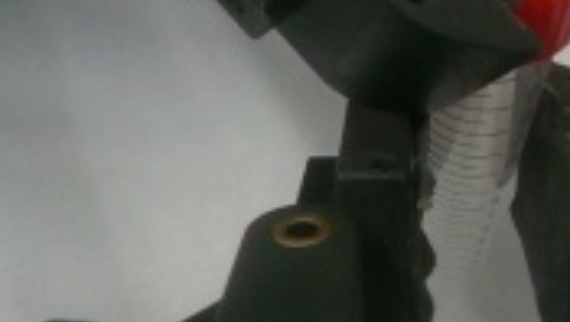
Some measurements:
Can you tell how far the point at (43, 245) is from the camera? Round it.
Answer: The distance from the camera to the point at (43, 245) comes out to 23cm.
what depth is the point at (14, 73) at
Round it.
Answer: The scene depth at the point at (14, 73) is 27cm.
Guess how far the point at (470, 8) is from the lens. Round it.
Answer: The camera is separated from the point at (470, 8) by 7cm.
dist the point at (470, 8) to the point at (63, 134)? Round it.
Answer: Measured point to point, the point at (470, 8) and the point at (63, 134) are 21cm apart.
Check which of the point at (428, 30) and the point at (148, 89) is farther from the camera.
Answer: Of the point at (428, 30) and the point at (148, 89), the more distant from the viewpoint is the point at (148, 89).
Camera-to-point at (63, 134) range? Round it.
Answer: The distance from the camera to the point at (63, 134) is 25cm.
